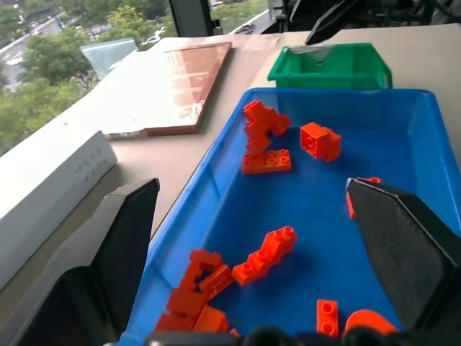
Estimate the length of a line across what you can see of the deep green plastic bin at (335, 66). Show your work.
Real size ≈ 17.5 cm
Edge pixels: (273, 66), (387, 66)
Size in pixels = 387 − 273 = 114 px
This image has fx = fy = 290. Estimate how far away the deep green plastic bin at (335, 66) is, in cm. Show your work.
Depth = focal length × real size / size in pixels = 290 × 17.5 / 114 = 44.5 cm
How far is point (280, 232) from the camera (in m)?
0.247
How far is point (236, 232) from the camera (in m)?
0.286
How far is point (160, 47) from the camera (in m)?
0.778
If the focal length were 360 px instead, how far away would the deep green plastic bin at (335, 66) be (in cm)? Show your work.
Depth = focal length × real size / size in pixels = 360 × 17.5 / 114 = 55.3 cm
